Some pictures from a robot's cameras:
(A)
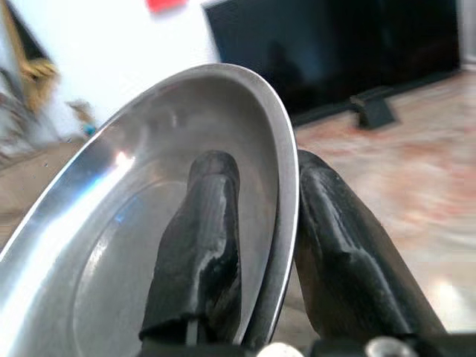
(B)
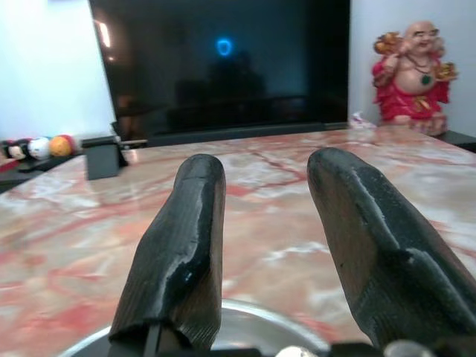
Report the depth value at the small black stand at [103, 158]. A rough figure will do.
62 cm

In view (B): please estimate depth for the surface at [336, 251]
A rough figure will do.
9 cm

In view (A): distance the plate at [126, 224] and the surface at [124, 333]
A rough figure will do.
7 cm

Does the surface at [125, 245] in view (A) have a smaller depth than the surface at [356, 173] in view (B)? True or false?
false

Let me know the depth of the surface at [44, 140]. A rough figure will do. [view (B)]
154 cm

